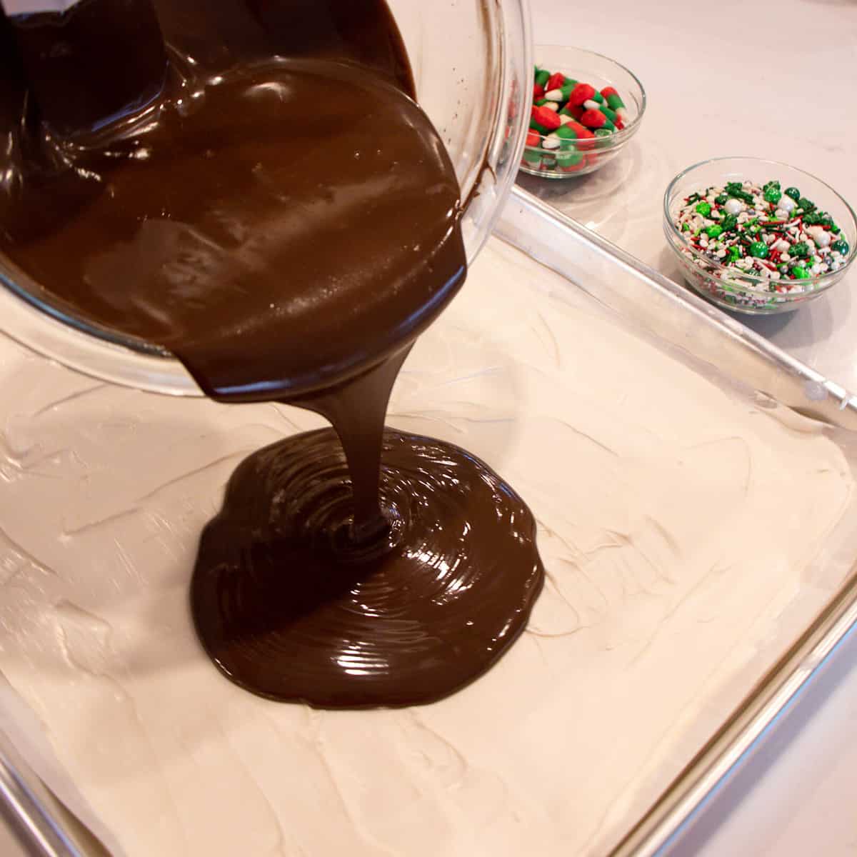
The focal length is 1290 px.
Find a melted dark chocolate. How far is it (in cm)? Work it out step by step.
Position in the image: (373, 599)
Edges: (191, 594), (535, 560)
Span in pixels = √((535 - 191)² + (594 - 560)²) = 346 px
Actual span ≈ 14.2 cm
Depth = focal length · actual span / span in pixels = 1290 · 14.2 / 346 = 52.9 cm
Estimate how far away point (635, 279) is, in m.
0.591
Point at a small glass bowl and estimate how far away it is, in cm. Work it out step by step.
Position in the image: (598, 78)
Edges: (569, 176), (601, 55)
Span in pixels = √((601 - 569)² + (176 - 55)²) = 125 px
Actual span ≈ 6.6 cm
Depth = focal length · actual span / span in pixels = 1290 · 6.6 / 125 = 68.1 cm
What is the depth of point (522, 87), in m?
0.488
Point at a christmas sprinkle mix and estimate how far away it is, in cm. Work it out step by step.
Position in the image: (761, 240)
Edges: (673, 221), (847, 258)
Span in pixels = √((847 - 673)² + (258 - 221)²) = 178 px
Actual span ≈ 8.3 cm
Depth = focal length · actual span / span in pixels = 1290 · 8.3 / 178 = 60.2 cm
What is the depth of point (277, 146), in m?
0.460
